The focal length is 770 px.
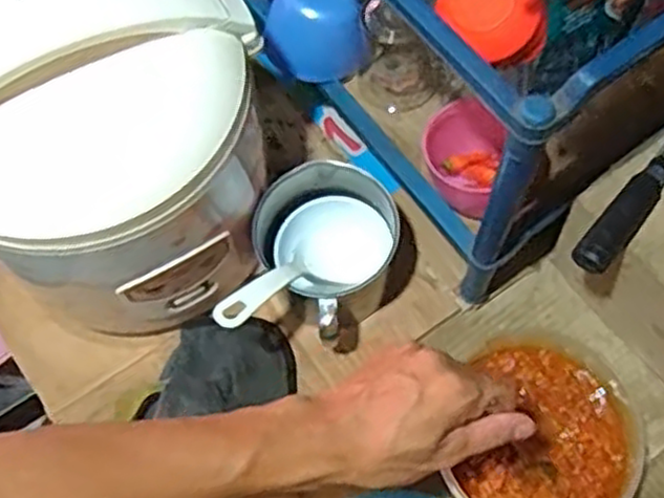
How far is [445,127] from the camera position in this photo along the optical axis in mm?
649

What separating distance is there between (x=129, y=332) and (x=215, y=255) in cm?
14.7

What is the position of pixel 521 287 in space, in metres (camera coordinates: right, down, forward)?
(0.182, 0.036, 0.728)

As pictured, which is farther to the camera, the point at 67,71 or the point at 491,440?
the point at 67,71

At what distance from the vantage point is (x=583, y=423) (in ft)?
2.014

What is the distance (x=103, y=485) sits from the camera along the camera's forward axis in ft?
1.311

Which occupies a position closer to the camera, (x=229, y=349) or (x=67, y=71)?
(x=67, y=71)

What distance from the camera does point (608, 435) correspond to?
606 mm

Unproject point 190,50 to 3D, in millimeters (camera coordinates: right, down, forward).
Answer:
(-104, -147, 565)

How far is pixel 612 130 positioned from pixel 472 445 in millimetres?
367

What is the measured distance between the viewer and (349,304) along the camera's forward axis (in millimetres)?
712

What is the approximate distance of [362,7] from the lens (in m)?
0.661

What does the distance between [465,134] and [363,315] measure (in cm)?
19.1

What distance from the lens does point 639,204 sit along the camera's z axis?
1.970ft

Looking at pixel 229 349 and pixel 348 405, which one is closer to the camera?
pixel 348 405

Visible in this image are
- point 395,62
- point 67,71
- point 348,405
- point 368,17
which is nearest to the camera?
point 348,405

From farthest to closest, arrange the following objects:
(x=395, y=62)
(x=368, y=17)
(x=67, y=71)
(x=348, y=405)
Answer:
(x=395, y=62) > (x=368, y=17) > (x=67, y=71) > (x=348, y=405)

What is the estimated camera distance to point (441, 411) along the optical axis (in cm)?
44.5

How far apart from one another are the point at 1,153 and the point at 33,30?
93mm

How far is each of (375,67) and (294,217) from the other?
16.3 cm

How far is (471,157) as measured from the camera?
0.675 meters

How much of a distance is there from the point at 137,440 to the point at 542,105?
29.6cm

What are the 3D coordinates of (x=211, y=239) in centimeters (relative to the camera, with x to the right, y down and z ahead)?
(-9.4, -0.8, 60.8)
